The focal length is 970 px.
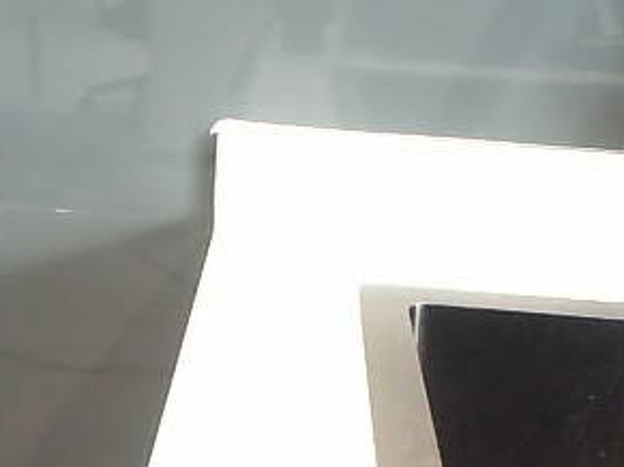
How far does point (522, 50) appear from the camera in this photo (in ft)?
2.017

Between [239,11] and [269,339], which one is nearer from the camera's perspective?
[269,339]

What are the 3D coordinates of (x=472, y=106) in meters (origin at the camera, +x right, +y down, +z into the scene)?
(0.100, -0.079, 0.624)

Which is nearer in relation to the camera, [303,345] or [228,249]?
[303,345]

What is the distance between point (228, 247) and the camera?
56.6 centimetres

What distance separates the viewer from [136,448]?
26.96 inches

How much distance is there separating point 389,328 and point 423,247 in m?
0.154

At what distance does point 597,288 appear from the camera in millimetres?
556

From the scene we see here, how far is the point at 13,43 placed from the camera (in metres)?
0.601

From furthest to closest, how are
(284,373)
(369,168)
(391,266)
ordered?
1. (369,168)
2. (391,266)
3. (284,373)

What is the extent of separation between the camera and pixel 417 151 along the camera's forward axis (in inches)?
24.48

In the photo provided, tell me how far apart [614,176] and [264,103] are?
0.728 ft

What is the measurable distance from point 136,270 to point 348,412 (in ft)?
0.984

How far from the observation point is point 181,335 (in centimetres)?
66.0

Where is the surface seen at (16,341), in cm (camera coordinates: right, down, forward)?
(-20.3, 7.4, 65.7)

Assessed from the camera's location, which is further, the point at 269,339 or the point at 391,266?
the point at 391,266

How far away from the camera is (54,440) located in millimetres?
680

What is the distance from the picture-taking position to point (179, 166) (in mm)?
626

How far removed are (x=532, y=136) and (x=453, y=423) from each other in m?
0.213

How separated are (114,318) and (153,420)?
0.082m

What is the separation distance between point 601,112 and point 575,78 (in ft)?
0.092

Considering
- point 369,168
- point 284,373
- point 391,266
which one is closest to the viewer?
point 284,373

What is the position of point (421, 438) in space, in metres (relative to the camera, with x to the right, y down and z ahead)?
(0.041, 0.076, 0.359)
